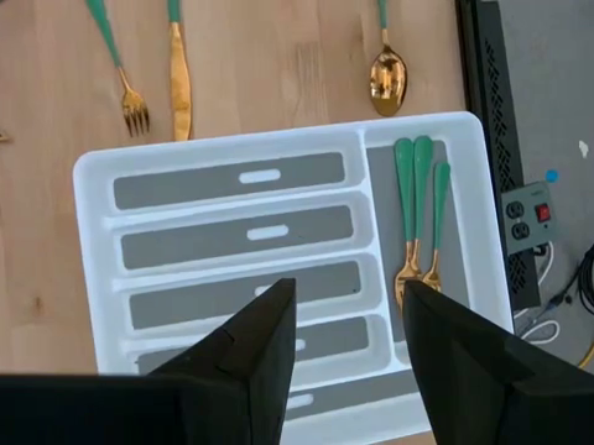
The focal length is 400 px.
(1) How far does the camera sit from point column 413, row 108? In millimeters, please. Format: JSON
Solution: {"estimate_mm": 439}
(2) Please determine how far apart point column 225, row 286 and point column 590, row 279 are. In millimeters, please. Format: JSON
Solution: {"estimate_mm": 1426}
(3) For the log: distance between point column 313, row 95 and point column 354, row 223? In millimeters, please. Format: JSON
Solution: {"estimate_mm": 143}
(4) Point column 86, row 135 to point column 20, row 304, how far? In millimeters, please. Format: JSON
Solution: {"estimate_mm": 175}
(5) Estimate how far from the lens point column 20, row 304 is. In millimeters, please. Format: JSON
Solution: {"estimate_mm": 392}
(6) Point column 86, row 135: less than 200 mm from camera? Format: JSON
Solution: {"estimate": false}
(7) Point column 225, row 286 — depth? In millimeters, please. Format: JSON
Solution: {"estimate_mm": 407}
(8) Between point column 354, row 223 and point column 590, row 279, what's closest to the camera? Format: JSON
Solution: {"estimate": "point column 354, row 223"}
